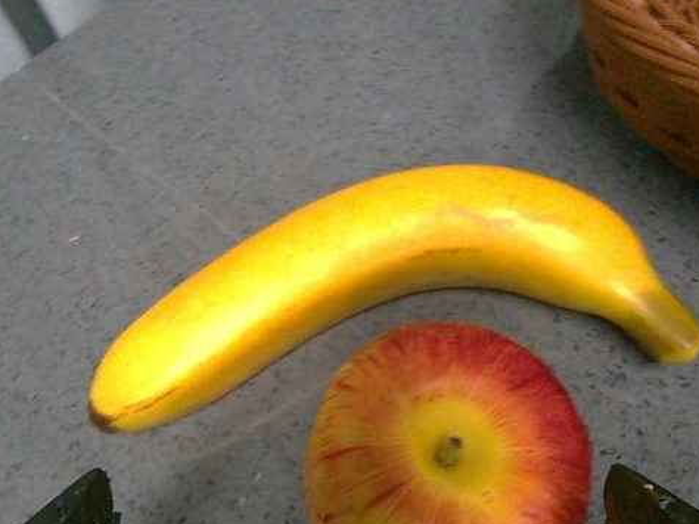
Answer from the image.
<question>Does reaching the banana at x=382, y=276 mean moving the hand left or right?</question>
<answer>Right</answer>
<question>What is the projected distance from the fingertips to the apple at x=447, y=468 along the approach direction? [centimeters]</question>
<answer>Roughly 1.8 centimeters</answer>
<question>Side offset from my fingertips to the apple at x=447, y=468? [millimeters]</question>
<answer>24 millimeters right</answer>
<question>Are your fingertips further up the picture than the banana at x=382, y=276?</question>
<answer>No</answer>
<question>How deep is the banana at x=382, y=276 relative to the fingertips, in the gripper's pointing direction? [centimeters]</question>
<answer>Roughly 9.9 centimeters</answer>
